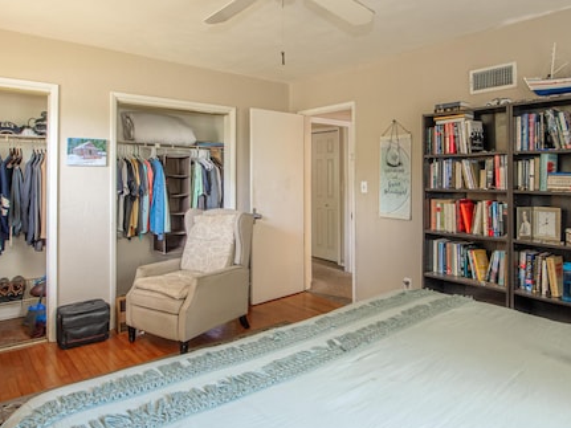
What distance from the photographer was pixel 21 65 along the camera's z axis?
3038 mm

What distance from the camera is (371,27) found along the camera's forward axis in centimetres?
286

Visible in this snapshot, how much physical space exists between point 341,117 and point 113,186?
3.12m

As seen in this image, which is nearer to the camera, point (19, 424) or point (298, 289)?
point (19, 424)

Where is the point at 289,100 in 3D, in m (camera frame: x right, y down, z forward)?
(0.05, -1.34, 4.66)

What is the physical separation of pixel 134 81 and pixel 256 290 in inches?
91.1

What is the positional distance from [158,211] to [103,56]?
4.80ft

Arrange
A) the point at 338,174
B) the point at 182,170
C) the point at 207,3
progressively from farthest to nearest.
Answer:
the point at 338,174 → the point at 182,170 → the point at 207,3

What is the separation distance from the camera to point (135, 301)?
10.3 ft

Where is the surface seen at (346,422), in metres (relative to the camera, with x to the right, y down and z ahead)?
(0.16, 0.54, 1.10)

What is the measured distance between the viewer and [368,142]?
3.83m

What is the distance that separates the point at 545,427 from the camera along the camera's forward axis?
3.50ft

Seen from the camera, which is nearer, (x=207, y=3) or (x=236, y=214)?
(x=207, y=3)

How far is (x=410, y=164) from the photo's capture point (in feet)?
11.5

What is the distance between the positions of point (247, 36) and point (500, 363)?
268 cm

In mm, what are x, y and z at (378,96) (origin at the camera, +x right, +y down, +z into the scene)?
(873, -1114, 3714)

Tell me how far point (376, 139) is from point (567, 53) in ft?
5.26

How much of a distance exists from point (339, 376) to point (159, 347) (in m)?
2.24

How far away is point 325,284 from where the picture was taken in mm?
4999

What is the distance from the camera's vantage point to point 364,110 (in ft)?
12.6

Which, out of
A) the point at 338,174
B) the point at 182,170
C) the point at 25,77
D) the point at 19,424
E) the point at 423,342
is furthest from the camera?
the point at 338,174

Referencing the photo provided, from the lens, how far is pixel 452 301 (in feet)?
6.93

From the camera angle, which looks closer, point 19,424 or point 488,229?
point 19,424
